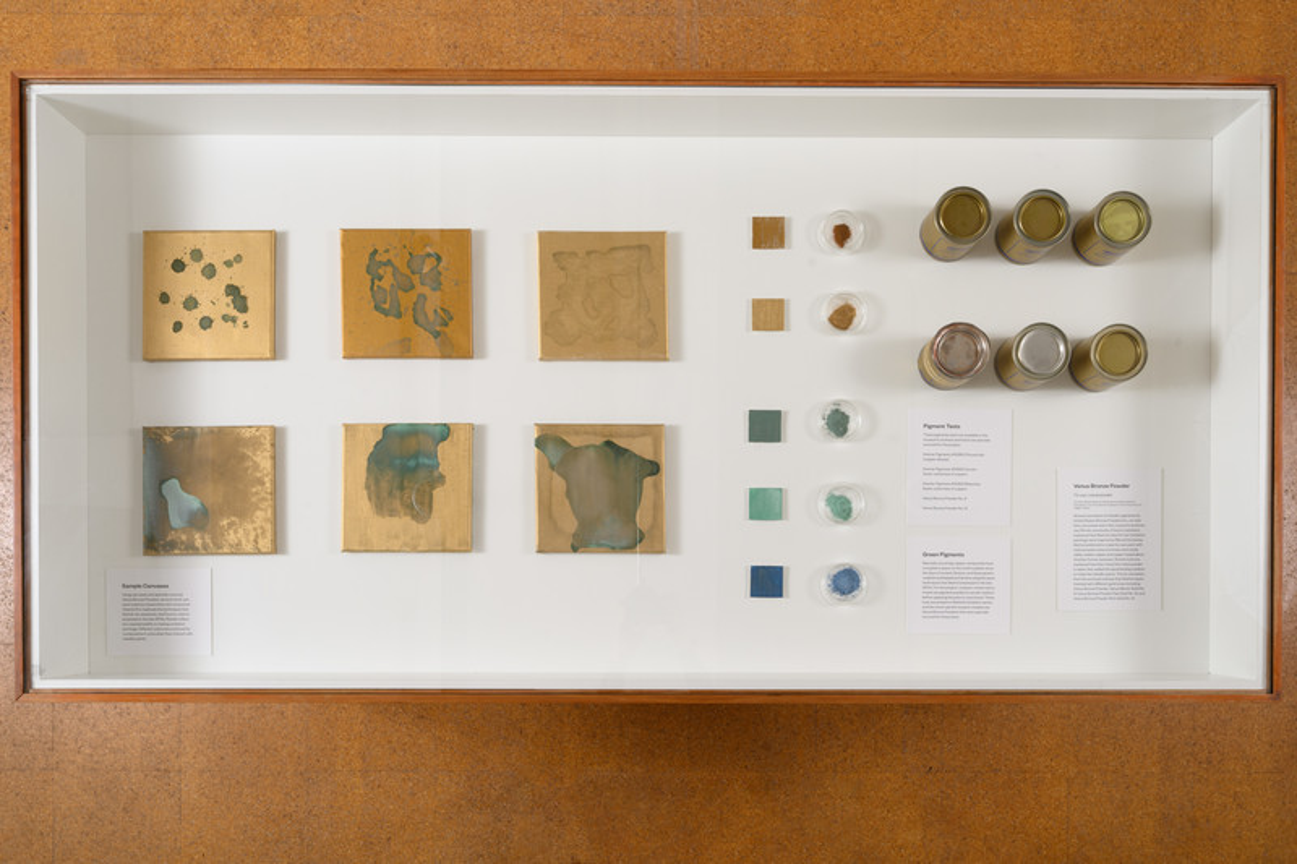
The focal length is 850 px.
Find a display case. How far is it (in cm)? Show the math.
Pixel: (694, 393)
Edges: (23, 383), (1268, 393)
Apparent span = sqrt((1268 - 23)**2 + (393 - 383)**2) = 1245 px
Actual span ~ 192.8 cm
Depth = focal length * actual span / apparent span = 850 * 192.8 / 1245 = 131.6 cm
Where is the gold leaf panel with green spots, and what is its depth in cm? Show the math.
Pixel: (209, 295)
Edges: (145, 307), (273, 284)
Apparent span = sqrt((273 - 145)**2 + (307 - 284)**2) = 130 px
Actual span ~ 20.1 cm
Depth = focal length * actual span / apparent span = 850 * 20.1 / 130 = 131.4 cm
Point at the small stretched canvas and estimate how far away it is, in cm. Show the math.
Pixel: (599, 488)
Edges: (543, 423), (654, 551)
Apparent span = sqrt((654 - 543)**2 + (551 - 423)**2) = 169 px
Actual span ~ 26.0 cm
Depth = focal length * actual span / apparent span = 850 * 26.0 / 169 = 130.8 cm
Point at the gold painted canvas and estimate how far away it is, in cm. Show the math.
Pixel: (209, 490)
Edges: (145, 482), (273, 498)
Apparent span = sqrt((273 - 145)**2 + (498 - 482)**2) = 129 px
Actual span ~ 20.0 cm
Depth = focal length * actual span / apparent span = 850 * 20.0 / 129 = 131.8 cm
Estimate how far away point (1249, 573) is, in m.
1.27
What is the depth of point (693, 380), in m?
1.30
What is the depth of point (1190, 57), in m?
1.38
